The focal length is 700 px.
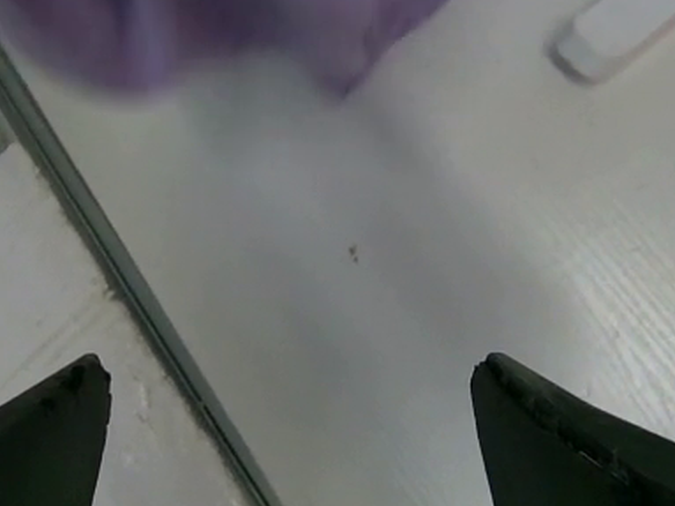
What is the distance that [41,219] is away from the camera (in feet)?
1.447

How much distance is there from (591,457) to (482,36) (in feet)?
1.026

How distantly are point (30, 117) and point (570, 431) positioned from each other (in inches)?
17.44

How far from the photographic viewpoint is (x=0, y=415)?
10.4 cm

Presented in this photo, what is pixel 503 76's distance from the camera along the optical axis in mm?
363

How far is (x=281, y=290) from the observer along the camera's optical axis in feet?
1.292

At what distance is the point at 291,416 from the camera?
388mm

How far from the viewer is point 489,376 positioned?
5.46 inches

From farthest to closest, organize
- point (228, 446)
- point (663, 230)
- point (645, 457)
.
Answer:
1. point (228, 446)
2. point (663, 230)
3. point (645, 457)

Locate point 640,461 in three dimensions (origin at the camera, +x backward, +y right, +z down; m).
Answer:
(-0.089, 0.038, 0.026)

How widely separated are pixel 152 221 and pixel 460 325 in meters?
0.196

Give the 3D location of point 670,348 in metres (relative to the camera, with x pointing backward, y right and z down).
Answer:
(-0.333, 0.156, 0.045)

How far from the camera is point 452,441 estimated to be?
1.184 feet

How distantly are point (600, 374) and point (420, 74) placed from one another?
179 millimetres

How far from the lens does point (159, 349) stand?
0.415 m

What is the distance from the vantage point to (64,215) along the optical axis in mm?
437

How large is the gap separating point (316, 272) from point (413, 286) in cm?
5.5

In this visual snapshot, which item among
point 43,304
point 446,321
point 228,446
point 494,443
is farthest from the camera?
point 43,304

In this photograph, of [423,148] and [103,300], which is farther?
[103,300]

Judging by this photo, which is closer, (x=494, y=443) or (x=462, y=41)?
(x=494, y=443)

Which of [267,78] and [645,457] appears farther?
[267,78]

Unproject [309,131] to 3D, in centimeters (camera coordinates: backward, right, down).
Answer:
(-39.4, -1.6, -6.9)

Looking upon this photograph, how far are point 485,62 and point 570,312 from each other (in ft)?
0.444
